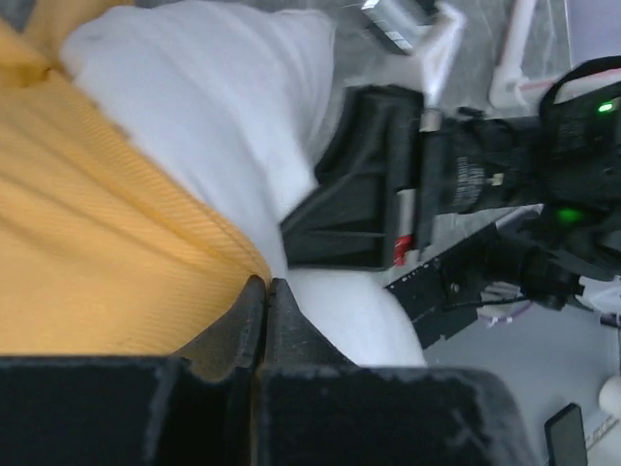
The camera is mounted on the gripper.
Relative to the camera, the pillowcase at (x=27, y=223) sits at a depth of 16.6 centimetres.
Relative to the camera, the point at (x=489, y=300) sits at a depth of 61.9 centimetres.
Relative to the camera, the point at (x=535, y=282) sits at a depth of 51.6 centimetres.
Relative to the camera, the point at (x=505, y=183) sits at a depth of 24.6 centimetres.
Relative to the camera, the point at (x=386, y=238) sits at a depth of 23.9 centimetres.
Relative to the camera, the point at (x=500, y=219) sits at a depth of 61.5 centimetres.
